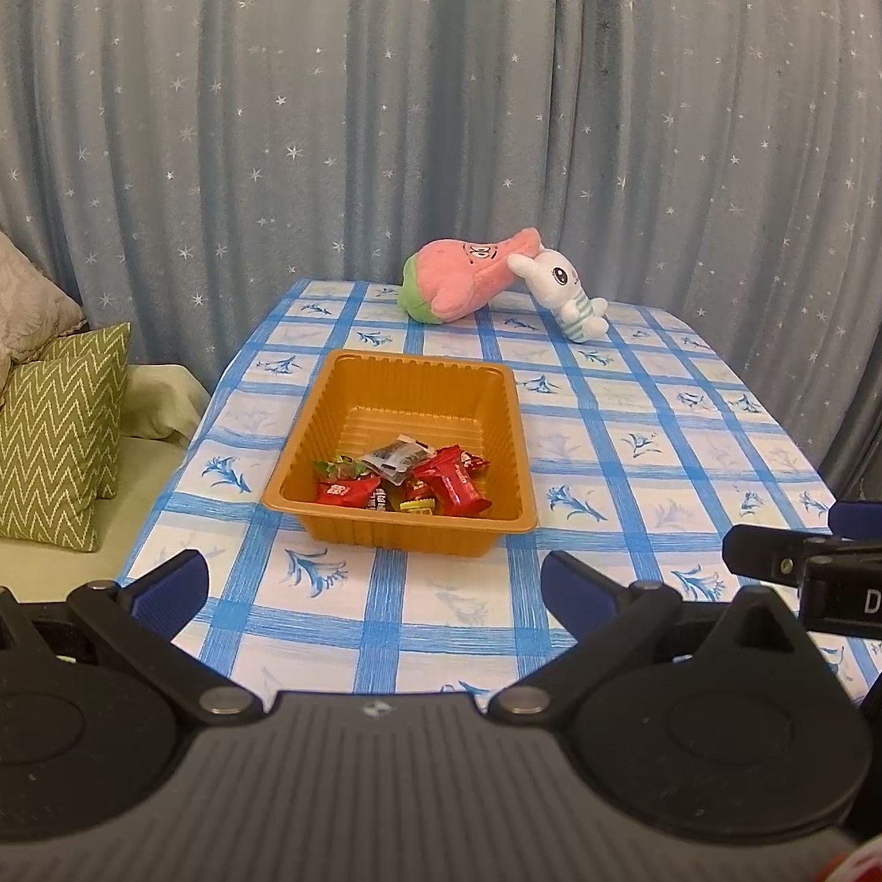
I'm wondering whether the orange tray is less wide than 50 centimetres.
yes
How far is the orange tray from me, looking through this camera? Round it. Don't use digits.
fifty-one centimetres
Estimate depth: the blue checked tablecloth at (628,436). Round it. Don't use digits.
fifty-seven centimetres
